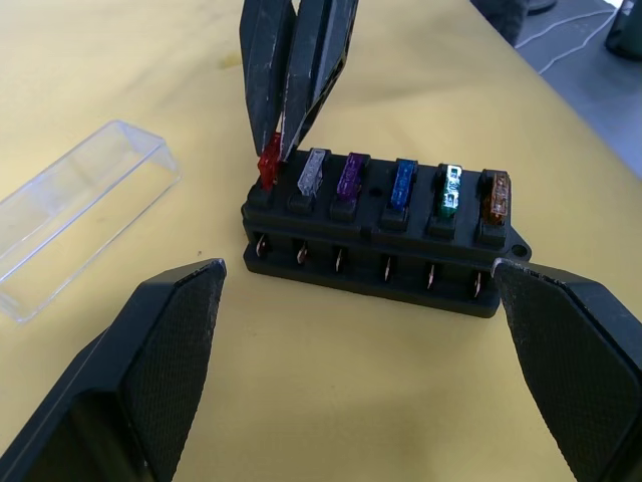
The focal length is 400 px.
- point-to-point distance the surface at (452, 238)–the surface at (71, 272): 15.1 cm
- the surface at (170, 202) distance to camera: 18.3 cm
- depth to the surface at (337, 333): 14.4 cm
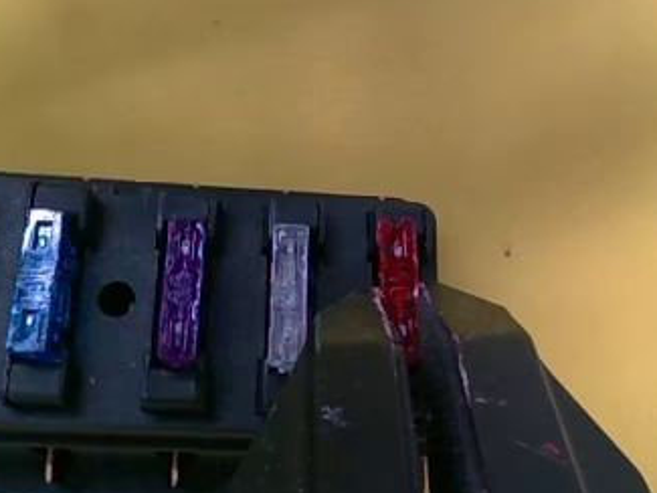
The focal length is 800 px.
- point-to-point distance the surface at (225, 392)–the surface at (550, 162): 8.2 cm
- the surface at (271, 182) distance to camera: 14.3 cm
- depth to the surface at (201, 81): 14.9 cm
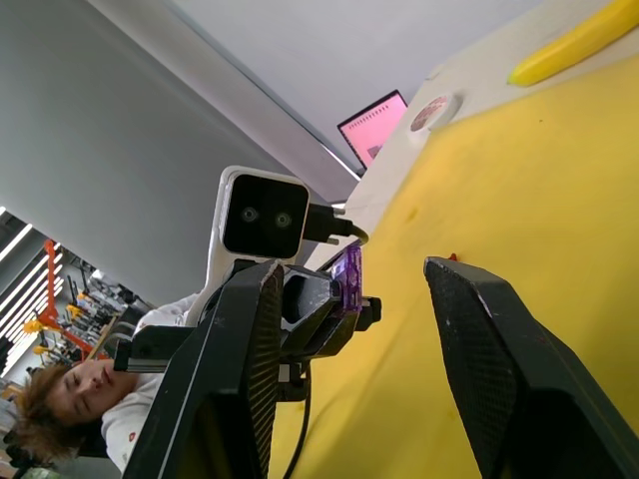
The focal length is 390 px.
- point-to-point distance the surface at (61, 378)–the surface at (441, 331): 112.1 cm
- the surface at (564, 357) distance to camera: 6.2 cm
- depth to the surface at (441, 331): 9.6 cm
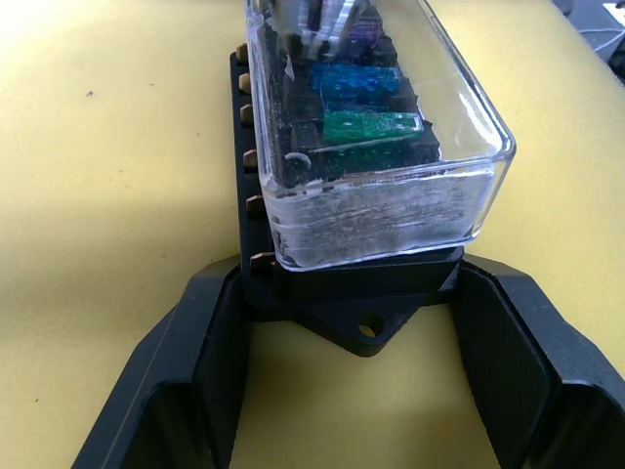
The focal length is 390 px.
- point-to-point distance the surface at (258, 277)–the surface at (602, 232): 10.4 cm
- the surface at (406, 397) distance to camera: 8.8 cm
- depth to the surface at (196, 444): 6.3 cm
